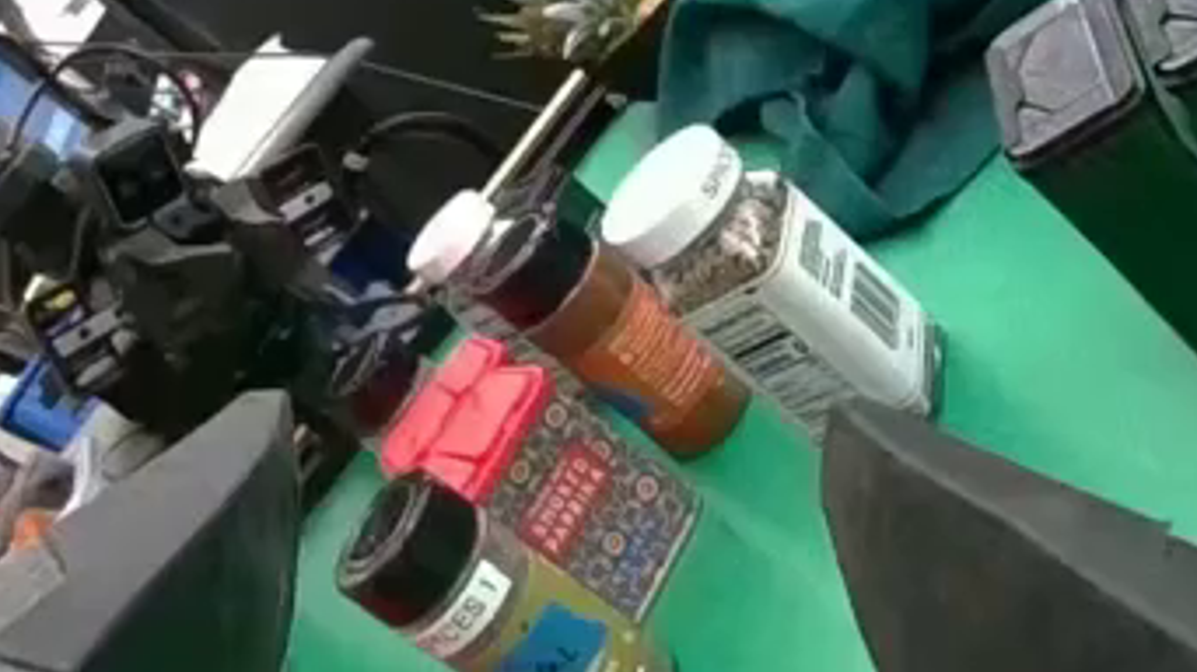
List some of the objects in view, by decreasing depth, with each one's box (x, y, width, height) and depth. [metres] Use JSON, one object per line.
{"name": "red plastic object", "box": [378, 336, 175, 168], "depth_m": 0.405}
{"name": "spice jar", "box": [410, 192, 339, 266], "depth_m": 0.403}
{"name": "spice jar", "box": [336, 336, 364, 287], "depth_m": 0.390}
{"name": "spice jar", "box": [602, 126, 336, 308], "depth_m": 0.323}

